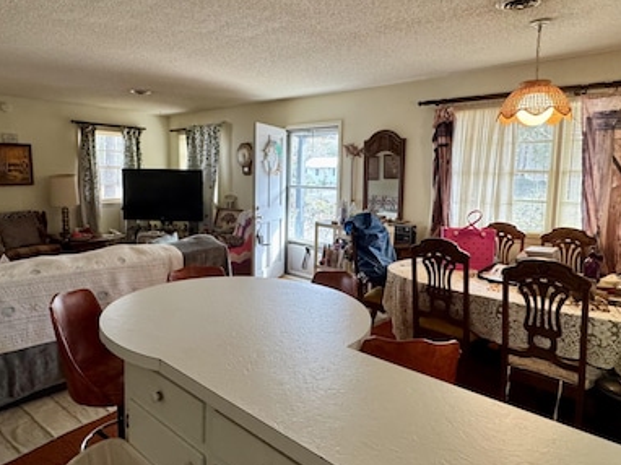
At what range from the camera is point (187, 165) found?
21.0 ft

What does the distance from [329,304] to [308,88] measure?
3.47 meters

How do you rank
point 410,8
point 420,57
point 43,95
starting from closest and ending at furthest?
point 410,8 < point 420,57 < point 43,95

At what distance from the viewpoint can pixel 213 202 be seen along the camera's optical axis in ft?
19.6

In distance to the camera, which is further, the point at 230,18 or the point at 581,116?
the point at 581,116

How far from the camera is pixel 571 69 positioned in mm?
3432

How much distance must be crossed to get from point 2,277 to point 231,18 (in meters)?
2.03

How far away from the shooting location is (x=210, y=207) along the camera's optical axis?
6.00 meters

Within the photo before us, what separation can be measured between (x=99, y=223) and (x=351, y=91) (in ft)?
13.2

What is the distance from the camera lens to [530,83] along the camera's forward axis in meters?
2.58

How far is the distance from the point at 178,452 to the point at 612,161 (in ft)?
11.5

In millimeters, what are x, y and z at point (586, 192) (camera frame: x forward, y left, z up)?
(3348, -2088, 321)

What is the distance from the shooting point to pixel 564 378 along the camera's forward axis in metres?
2.17

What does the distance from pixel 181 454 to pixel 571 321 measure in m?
1.94

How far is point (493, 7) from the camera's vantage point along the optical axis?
7.74 ft

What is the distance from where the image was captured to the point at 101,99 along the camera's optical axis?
17.1ft

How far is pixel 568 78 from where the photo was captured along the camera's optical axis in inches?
136

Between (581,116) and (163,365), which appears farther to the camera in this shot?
(581,116)

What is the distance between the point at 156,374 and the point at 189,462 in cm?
25

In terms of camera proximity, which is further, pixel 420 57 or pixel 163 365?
pixel 420 57

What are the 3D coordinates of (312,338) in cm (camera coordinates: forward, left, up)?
(131, 0, -33)

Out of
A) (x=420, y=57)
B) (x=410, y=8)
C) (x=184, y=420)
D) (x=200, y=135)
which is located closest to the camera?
(x=184, y=420)

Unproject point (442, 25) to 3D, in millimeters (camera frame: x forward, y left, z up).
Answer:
(2625, -818, 1324)
